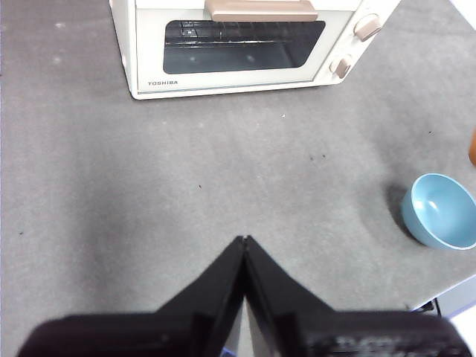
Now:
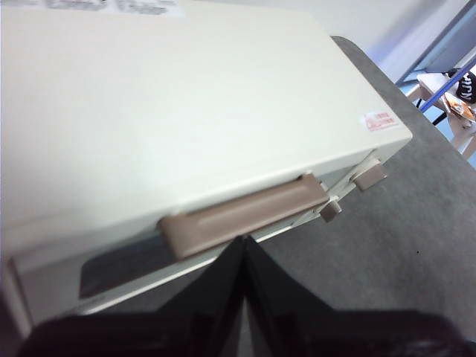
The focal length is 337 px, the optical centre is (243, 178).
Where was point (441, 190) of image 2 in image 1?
[473, 95]
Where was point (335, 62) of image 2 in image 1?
out of view
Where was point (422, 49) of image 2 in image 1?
out of view
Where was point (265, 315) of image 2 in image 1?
on the gripper
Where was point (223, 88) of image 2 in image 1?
out of view
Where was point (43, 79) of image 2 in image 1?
out of view
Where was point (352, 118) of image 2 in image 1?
out of view
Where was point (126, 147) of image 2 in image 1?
out of view
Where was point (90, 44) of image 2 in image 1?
out of view
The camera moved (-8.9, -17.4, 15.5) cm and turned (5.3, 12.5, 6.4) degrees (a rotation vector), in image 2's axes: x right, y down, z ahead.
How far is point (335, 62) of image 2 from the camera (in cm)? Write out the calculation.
Same point in image 1: out of view, so can't triangulate
Estimated depth ≈ 37.3 cm
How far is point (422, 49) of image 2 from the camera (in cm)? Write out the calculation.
Same point in image 1: out of view, so can't triangulate
Estimated depth ≈ 129.9 cm
